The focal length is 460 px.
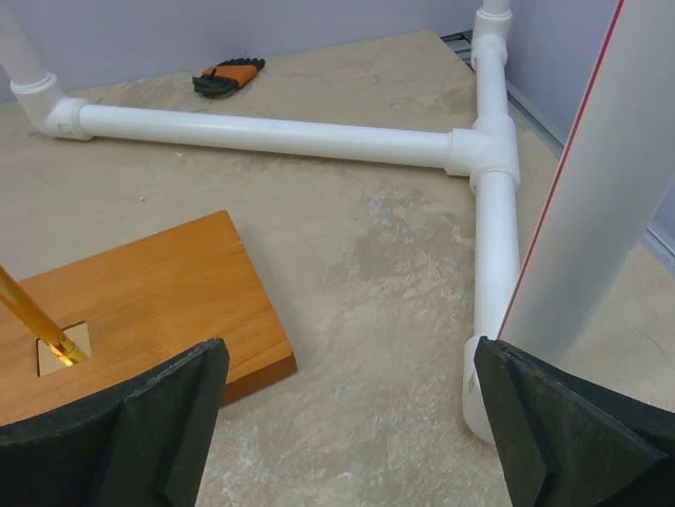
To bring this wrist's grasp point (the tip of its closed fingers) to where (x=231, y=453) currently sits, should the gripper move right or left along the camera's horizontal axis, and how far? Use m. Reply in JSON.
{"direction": "left", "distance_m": 0.055}

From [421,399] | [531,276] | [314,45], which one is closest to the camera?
[531,276]

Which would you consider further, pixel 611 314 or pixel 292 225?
pixel 292 225

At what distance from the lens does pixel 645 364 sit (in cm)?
23.4

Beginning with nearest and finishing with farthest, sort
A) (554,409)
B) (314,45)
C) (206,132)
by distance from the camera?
(554,409) → (206,132) → (314,45)

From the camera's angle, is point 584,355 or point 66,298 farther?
point 66,298

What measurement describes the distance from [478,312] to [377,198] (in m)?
0.126

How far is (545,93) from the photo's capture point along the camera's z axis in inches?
16.94

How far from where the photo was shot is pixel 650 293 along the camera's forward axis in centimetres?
26.3

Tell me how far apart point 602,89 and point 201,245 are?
23.6cm

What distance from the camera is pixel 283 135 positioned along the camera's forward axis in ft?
1.148

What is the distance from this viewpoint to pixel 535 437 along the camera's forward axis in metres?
0.099

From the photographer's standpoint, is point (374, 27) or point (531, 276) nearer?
point (531, 276)

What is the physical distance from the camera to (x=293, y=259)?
297 mm

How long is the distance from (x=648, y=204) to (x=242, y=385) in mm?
190

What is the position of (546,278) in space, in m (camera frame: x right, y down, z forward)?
(0.060, 0.007, 0.128)

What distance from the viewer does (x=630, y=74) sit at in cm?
8.4

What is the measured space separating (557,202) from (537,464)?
0.205ft

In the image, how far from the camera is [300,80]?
1.469 ft

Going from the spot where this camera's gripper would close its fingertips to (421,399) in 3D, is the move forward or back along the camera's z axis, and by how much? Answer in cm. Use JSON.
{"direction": "forward", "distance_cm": 8.2}

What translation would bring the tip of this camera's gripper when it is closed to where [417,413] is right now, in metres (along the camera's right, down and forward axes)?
(0.035, 0.051, 0.078)

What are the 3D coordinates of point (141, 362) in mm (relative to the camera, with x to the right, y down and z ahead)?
(-98, 55, 232)

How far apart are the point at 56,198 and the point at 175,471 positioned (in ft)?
1.029

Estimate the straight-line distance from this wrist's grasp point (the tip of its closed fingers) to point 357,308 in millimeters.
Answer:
122

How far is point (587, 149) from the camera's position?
0.323ft

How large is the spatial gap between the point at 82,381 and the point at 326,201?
18.6 cm

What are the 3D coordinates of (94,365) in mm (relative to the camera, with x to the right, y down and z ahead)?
(-121, 56, 232)
